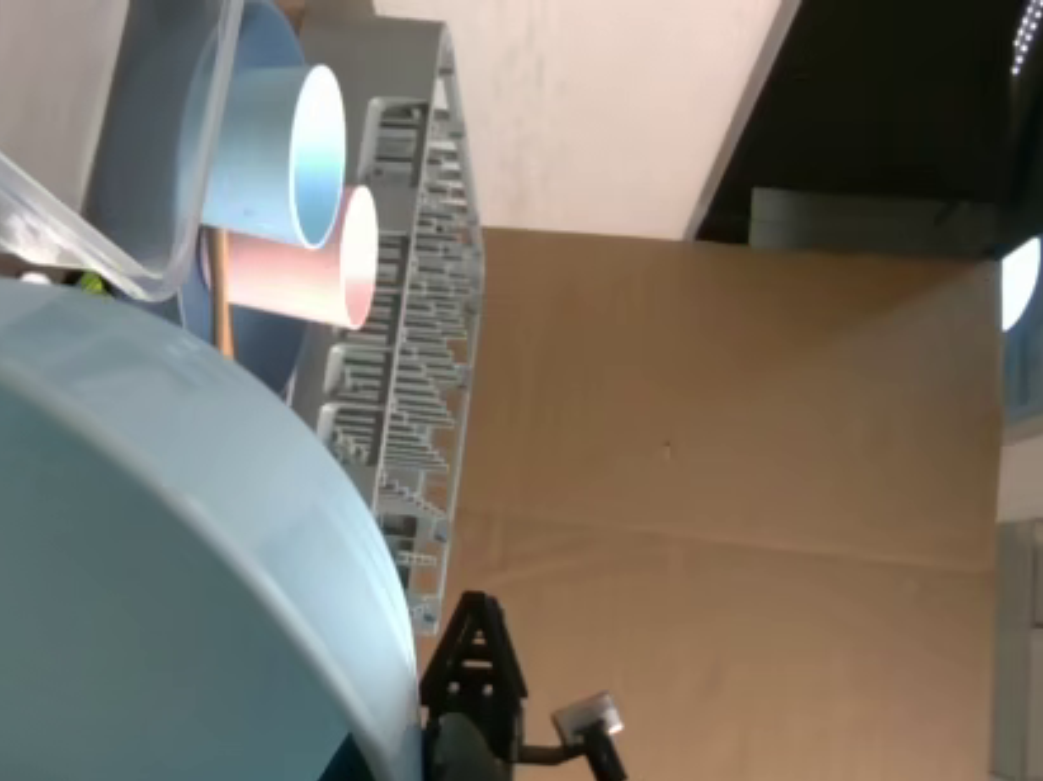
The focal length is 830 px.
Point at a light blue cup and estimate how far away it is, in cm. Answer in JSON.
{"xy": [272, 199], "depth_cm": 33.7}
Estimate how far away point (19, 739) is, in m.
0.144
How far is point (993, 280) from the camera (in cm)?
108.9
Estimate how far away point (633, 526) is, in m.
1.103
